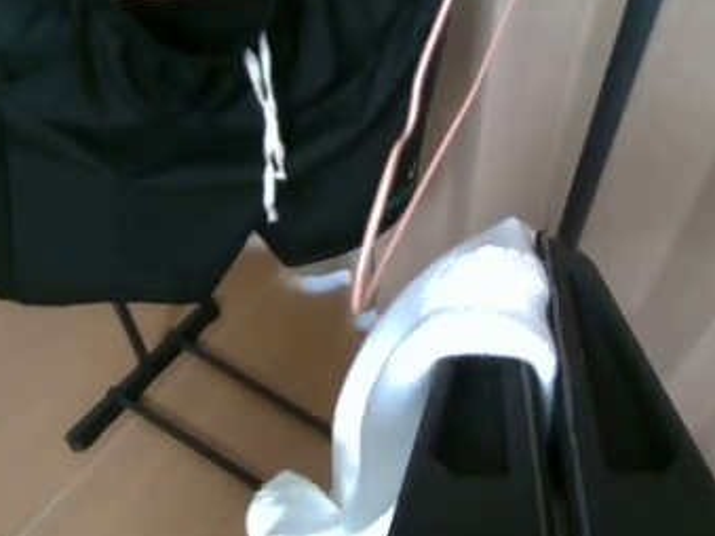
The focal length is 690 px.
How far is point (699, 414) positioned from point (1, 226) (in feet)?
3.743

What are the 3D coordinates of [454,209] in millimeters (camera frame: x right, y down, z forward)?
(176, -102, 1219)

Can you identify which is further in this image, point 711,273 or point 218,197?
point 711,273

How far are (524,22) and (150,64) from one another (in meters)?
0.486

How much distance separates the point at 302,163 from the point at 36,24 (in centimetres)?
25.1

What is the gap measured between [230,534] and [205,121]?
89.1 cm

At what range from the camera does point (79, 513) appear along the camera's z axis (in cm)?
135.4

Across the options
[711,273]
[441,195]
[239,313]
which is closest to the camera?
[711,273]

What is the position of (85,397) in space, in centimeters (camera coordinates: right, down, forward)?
(-54.1, 26.6, 150.8)

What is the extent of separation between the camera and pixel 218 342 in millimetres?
1578

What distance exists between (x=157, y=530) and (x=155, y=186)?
85.4cm

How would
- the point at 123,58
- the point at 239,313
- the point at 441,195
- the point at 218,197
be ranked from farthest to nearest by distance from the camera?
the point at 239,313, the point at 441,195, the point at 218,197, the point at 123,58

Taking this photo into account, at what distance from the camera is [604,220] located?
1.032 metres

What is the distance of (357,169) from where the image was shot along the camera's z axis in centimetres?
77.9

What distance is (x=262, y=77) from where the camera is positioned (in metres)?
0.660

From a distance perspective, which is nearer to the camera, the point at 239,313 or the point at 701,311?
the point at 701,311

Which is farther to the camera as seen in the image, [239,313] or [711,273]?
[239,313]

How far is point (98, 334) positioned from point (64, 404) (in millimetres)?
169

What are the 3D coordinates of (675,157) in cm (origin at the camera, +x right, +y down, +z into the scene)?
(43.8, -15.4, 89.6)

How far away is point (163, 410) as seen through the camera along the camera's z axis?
148.1 centimetres

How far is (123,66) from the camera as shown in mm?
632

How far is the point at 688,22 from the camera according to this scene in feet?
2.468

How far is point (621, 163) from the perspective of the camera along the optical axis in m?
0.935
